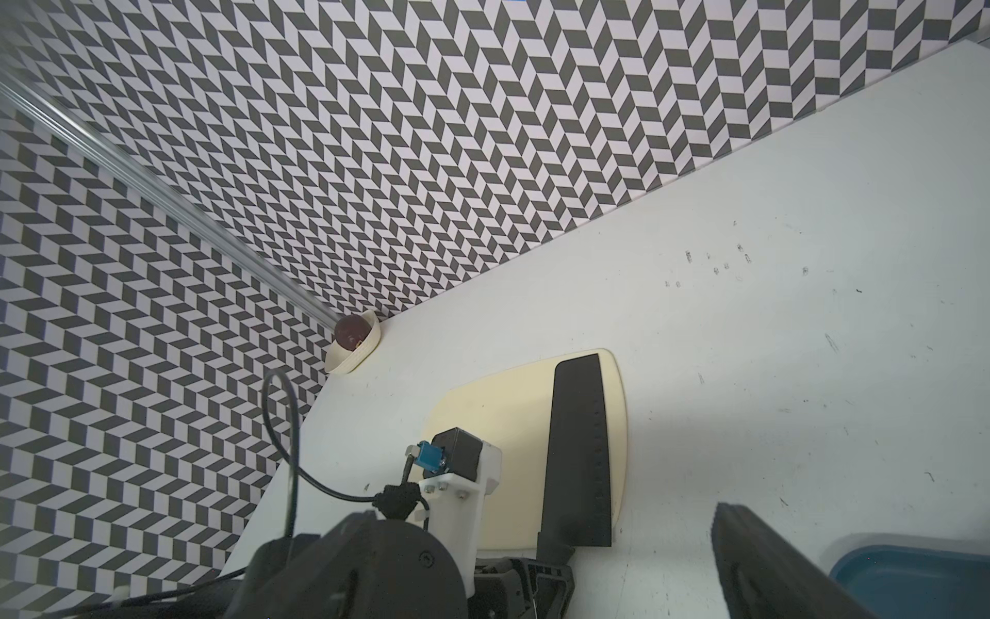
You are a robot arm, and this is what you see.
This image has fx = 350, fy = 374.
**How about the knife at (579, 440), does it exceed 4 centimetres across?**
Yes

